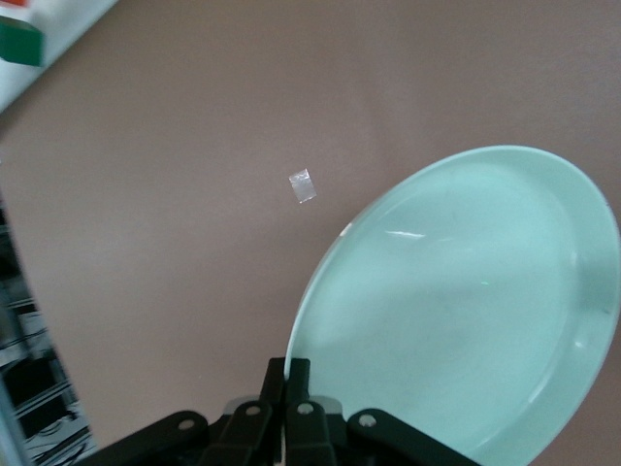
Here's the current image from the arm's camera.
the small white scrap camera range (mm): 378
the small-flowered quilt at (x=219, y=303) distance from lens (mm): No small-flowered quilt visible
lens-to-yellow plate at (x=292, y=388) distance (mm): Not in frame
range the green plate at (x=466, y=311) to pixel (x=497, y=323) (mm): 22
